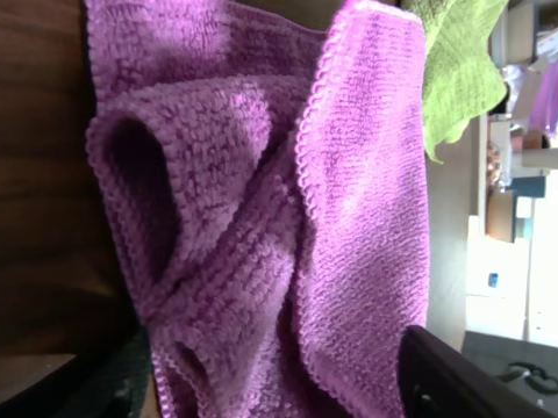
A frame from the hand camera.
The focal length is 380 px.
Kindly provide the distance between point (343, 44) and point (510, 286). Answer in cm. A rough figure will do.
Looks like 359 cm.

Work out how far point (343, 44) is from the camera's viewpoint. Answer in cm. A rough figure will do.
Somewhere near 11 cm.

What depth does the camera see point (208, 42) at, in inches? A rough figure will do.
Its depth is about 4 in.

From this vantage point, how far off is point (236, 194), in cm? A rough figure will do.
Looks like 9 cm.

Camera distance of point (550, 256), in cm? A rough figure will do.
Its depth is about 295 cm.

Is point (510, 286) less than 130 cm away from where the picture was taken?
Nope.

